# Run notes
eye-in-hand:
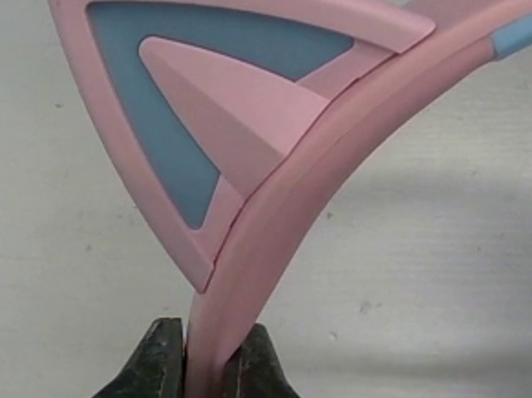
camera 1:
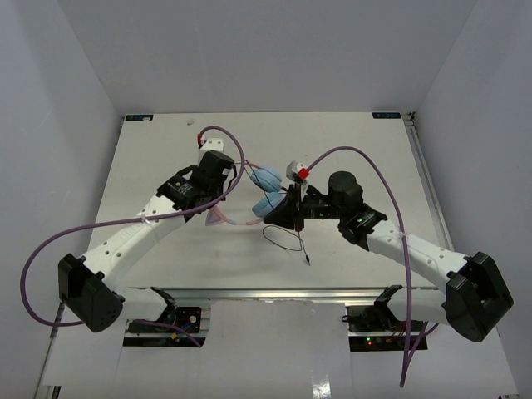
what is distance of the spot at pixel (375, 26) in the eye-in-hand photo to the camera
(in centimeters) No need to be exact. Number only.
10

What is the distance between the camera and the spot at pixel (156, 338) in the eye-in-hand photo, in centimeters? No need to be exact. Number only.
13

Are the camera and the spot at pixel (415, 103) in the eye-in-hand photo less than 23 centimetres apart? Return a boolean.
True

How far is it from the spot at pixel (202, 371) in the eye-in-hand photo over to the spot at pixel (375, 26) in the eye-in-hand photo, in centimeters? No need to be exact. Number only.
6

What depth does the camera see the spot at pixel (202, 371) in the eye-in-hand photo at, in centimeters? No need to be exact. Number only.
12

